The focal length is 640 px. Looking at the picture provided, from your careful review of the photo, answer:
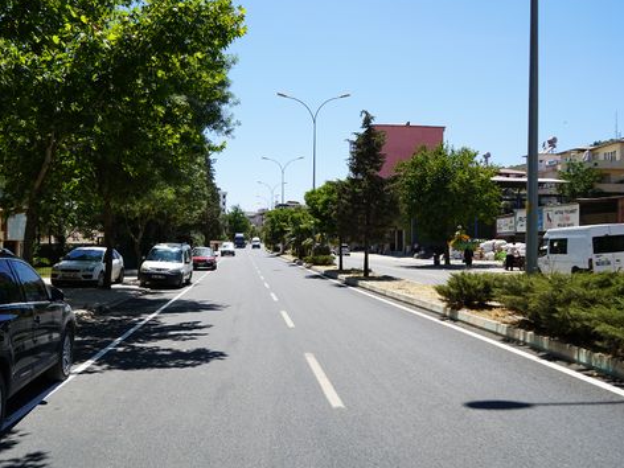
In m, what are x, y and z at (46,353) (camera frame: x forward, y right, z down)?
(7.07, -2.95, 1.33)

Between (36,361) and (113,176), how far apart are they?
15.8m

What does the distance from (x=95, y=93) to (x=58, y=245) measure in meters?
40.5

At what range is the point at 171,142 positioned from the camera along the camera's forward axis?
1521cm

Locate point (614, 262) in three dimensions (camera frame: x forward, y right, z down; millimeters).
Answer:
(26380, 12250, 1151)

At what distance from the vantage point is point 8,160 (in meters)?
15.9

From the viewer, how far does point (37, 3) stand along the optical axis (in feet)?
26.6

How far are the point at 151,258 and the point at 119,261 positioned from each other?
2.19 m

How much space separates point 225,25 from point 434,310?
349 inches

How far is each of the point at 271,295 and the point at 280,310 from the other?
5098 mm

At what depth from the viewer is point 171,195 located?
99.0 ft

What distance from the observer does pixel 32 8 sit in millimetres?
8058

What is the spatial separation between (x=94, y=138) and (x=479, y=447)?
12.8 metres

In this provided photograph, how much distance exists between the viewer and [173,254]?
27.8 meters

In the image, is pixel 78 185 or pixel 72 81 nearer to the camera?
pixel 72 81

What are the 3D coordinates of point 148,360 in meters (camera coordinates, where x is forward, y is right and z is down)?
(9.65, -2.47, 1.91)

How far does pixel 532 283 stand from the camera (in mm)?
11333

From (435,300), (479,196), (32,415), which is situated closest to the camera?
(32,415)

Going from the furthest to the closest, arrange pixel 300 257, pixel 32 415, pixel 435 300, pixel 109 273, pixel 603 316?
pixel 300 257 → pixel 109 273 → pixel 435 300 → pixel 603 316 → pixel 32 415

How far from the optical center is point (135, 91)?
12.7 metres

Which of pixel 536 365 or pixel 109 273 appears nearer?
pixel 536 365

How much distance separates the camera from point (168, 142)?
600 inches

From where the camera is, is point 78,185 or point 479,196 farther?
point 479,196
